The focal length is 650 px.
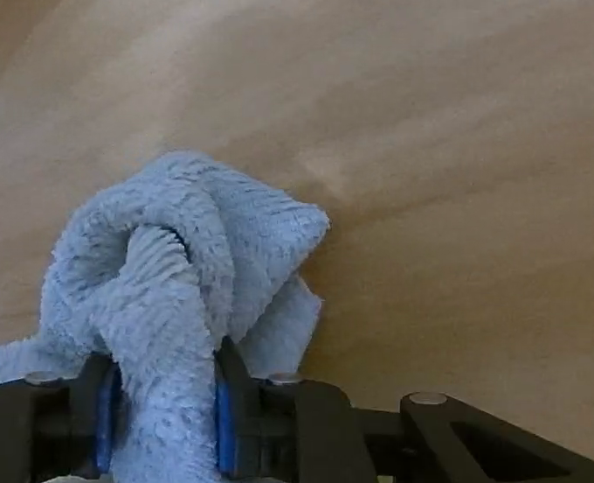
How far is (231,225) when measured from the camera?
0.454 feet

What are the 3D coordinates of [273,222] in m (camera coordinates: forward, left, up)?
(0.142, 0.005, 0.004)

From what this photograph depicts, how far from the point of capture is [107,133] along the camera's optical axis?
23.2cm

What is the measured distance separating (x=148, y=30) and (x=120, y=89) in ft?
0.08

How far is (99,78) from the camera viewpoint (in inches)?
9.20

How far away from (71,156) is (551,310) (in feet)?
0.61

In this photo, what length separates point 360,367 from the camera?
0.597 feet

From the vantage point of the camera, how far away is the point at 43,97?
254 mm

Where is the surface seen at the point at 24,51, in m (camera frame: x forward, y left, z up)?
(0.259, 0.118, 0.084)

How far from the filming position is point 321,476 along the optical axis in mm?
72

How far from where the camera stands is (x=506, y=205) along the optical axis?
0.16 metres

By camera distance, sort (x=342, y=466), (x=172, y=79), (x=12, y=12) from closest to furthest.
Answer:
(x=342, y=466) < (x=172, y=79) < (x=12, y=12)

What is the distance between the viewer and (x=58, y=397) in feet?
0.31

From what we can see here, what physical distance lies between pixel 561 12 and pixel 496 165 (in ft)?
0.14

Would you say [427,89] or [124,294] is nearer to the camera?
[124,294]

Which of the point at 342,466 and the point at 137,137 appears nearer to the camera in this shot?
the point at 342,466

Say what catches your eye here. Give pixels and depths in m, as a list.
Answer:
- bunched grey cloth [182,267]: 0.121 m

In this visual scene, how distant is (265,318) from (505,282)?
2.40 inches
